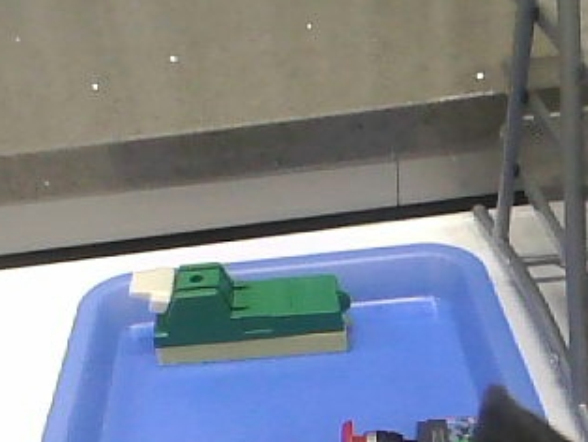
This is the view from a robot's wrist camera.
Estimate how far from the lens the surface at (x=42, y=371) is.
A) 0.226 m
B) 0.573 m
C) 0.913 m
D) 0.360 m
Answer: B)
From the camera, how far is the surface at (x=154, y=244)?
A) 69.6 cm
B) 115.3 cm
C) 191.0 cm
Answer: A)
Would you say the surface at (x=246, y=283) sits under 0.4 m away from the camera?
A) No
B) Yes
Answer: A)
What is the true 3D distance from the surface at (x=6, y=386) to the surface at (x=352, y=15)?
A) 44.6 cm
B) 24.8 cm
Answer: A)
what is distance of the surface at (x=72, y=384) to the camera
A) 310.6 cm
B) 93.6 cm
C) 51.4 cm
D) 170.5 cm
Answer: C)
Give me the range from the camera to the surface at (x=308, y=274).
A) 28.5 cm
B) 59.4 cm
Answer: B)
